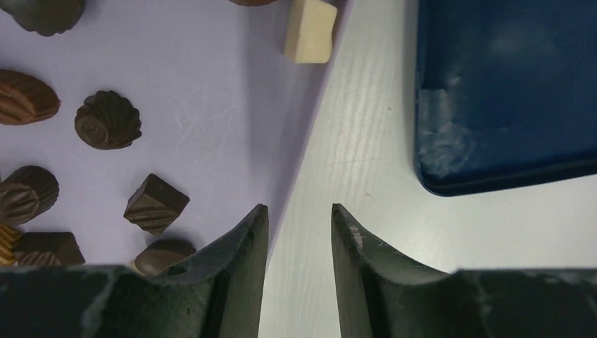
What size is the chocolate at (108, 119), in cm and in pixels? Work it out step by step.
Real size ≈ 2.8 cm
Edges: (108, 91), (108, 148)
Size in pixels = 148 − 91 = 57 px
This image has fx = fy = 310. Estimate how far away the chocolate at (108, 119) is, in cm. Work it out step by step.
Distance from the camera = focal length × real size ÷ size in pixels = 310 × 2.8 ÷ 57 = 15.2 cm
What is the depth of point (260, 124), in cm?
16.7
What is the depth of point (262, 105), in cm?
16.2
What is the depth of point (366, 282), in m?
0.065
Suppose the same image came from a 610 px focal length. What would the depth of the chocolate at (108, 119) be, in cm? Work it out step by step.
Distance from the camera = focal length × real size ÷ size in pixels = 610 × 2.8 ÷ 57 = 30.0 cm
